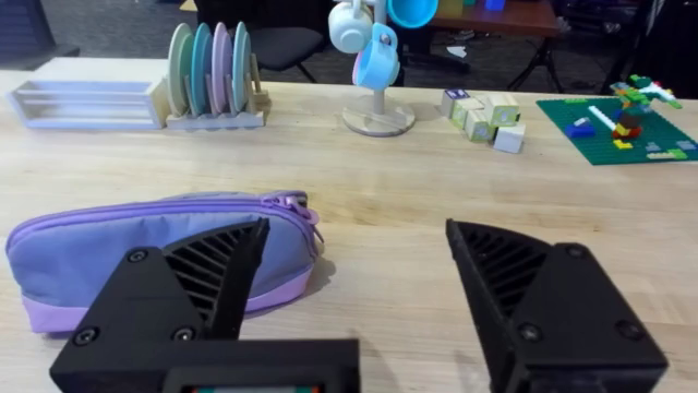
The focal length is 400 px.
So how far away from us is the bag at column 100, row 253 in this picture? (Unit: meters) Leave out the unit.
0.267
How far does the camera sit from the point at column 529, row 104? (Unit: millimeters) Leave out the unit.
599
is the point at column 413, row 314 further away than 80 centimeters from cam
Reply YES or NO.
NO.
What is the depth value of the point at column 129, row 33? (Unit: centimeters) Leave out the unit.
299.1
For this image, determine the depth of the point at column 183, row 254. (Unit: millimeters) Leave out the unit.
150
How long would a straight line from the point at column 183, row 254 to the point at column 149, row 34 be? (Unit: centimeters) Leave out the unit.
340.3
